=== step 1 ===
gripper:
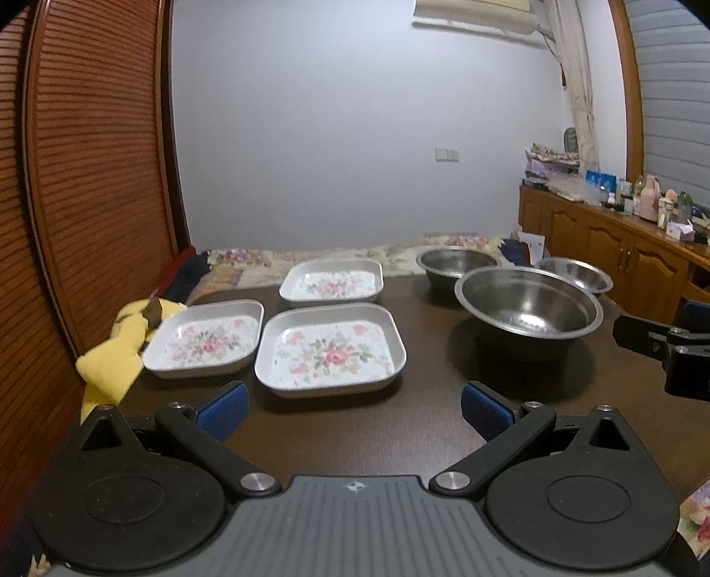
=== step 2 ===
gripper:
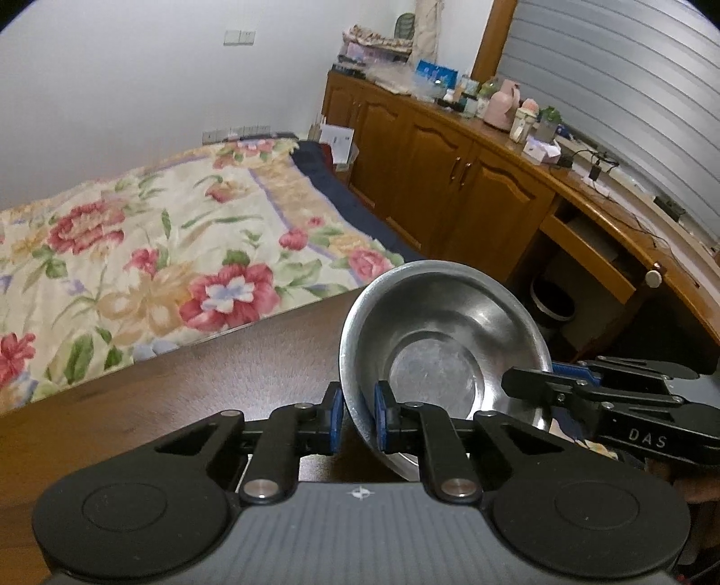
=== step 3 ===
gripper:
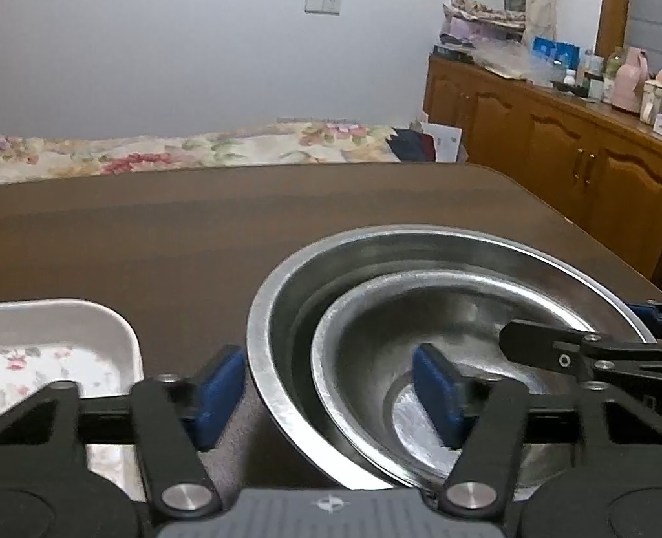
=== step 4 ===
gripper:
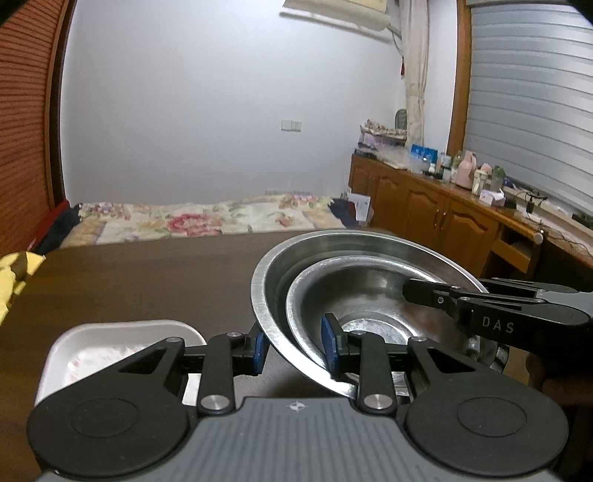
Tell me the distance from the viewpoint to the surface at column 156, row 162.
About 71.6 inches.

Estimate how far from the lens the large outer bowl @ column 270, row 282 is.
About 6.7 inches.

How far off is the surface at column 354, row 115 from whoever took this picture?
About 84.3 inches.

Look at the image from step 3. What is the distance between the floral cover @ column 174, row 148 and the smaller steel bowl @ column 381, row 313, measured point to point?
About 49.4 inches.

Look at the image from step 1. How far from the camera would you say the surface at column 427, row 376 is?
About 12.5 inches.

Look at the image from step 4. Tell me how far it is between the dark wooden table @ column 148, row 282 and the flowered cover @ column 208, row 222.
About 36.2 inches.

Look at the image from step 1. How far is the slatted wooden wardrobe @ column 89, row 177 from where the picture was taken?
About 26.0 inches.

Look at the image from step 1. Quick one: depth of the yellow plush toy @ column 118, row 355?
About 18.1 inches.

